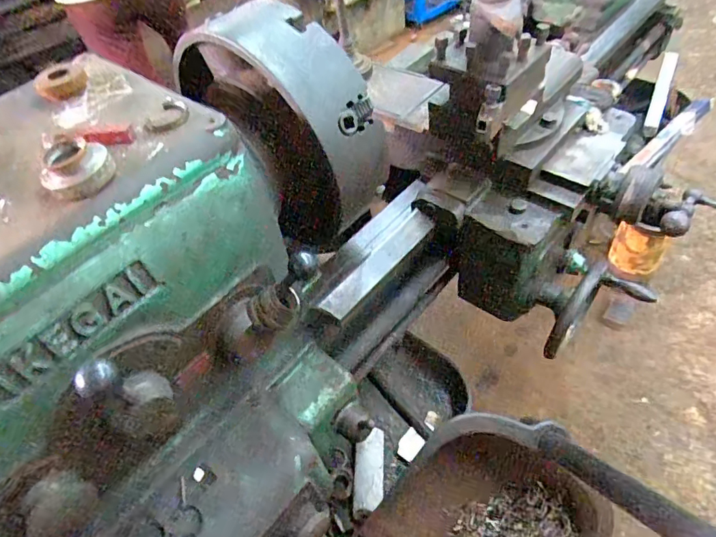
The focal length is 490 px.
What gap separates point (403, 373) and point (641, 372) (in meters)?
0.794

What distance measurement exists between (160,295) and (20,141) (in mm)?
205

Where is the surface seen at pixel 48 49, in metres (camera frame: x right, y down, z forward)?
(-1.277, -0.903, 2.005)

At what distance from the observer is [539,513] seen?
0.644 metres

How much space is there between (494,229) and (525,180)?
8.4 cm

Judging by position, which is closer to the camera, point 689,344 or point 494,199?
point 494,199

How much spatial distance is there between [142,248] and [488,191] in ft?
1.597

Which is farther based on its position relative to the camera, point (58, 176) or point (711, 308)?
point (711, 308)

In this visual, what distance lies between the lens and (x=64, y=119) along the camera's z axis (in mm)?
491

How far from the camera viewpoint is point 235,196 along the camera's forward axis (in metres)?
0.484

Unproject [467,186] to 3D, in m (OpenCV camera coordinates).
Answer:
(0.162, -0.122, 0.719)

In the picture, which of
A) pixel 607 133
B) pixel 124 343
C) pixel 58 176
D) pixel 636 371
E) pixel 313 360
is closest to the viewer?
pixel 58 176

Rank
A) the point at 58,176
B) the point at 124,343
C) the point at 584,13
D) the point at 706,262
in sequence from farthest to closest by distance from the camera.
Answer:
1. the point at 706,262
2. the point at 584,13
3. the point at 124,343
4. the point at 58,176

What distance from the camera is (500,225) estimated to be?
0.710m

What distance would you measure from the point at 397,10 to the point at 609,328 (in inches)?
75.54

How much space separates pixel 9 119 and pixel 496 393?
1212 mm

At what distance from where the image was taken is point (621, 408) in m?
1.258

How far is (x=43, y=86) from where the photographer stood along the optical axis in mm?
506

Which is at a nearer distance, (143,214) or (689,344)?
(143,214)

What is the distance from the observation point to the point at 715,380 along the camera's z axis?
128.0cm

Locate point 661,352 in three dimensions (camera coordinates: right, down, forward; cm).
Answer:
(83.8, 23.3, 134.2)

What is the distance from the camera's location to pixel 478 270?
777 mm

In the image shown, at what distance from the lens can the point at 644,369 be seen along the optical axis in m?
1.322
